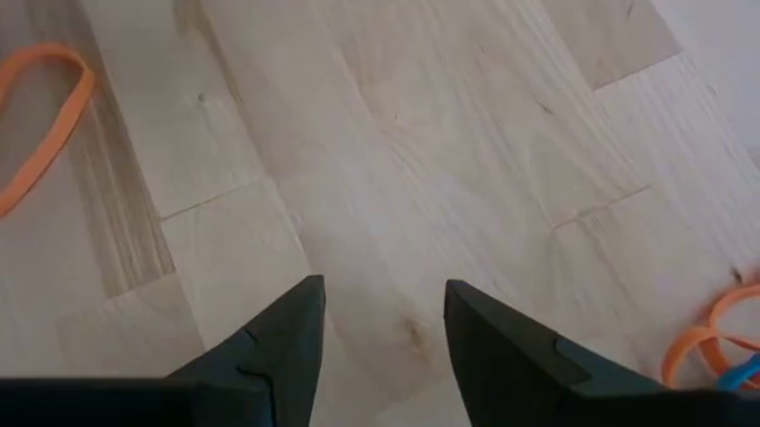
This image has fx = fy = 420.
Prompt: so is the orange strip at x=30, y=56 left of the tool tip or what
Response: Yes.

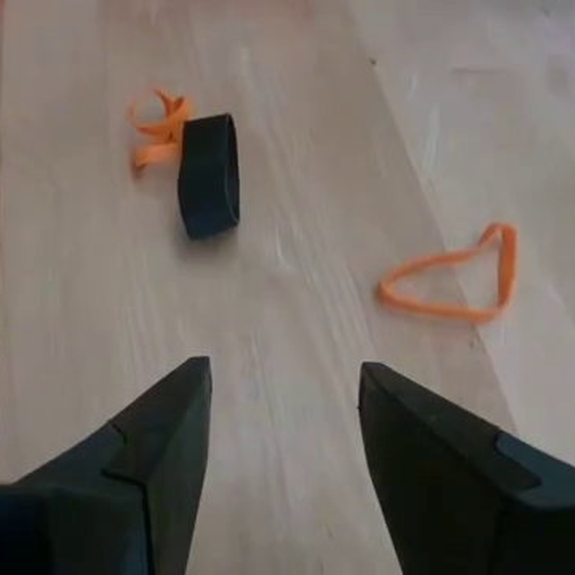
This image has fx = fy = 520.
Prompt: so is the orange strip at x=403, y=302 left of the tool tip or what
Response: No.

